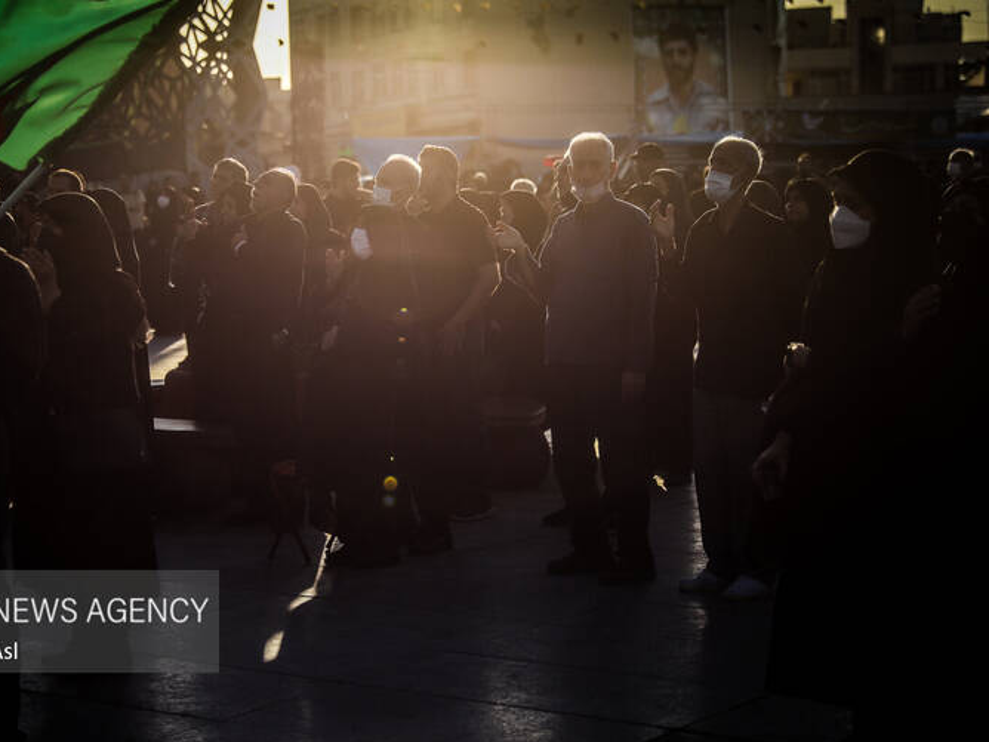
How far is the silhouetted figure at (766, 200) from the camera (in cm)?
888.3
